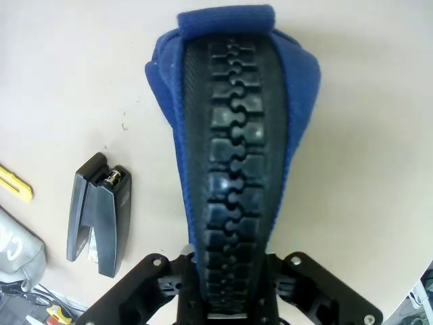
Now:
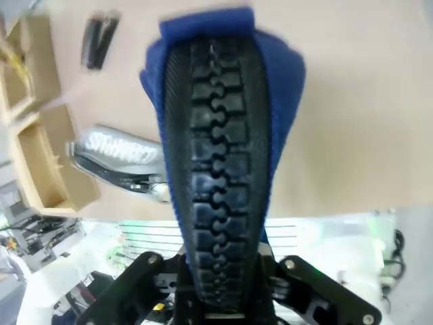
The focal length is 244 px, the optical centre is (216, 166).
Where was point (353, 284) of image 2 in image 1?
out of view
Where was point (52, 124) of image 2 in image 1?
out of view
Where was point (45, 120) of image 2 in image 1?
out of view
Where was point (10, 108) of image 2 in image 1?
out of view
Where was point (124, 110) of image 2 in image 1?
out of view
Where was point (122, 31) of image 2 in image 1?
out of view
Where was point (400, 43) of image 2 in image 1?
[409, 196]
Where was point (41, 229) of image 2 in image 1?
out of view
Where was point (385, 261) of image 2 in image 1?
out of view
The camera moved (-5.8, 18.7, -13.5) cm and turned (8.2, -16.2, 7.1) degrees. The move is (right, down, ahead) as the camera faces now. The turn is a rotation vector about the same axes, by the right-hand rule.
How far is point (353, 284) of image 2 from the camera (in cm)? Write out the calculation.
In image 1: out of view, so can't triangulate
Estimated depth ~ 34.1 cm
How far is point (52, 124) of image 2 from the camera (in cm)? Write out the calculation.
In image 1: out of view, so can't triangulate
Estimated depth ~ 44.1 cm
